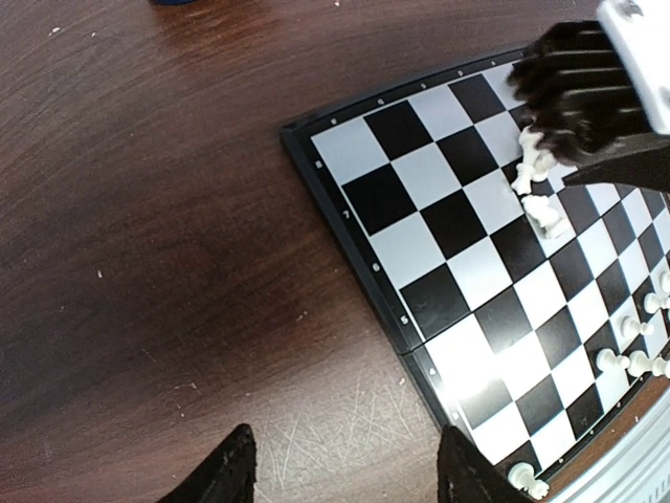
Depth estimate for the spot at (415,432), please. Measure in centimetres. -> 19.3
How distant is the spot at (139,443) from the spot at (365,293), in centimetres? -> 17.0
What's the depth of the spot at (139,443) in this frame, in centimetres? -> 17.5
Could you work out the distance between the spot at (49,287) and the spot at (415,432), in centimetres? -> 25.3
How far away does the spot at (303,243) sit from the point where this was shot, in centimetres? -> 19.8
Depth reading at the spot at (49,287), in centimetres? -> 17.7
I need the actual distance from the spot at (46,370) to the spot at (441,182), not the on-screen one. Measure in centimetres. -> 28.3
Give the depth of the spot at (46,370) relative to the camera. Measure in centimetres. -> 17.1
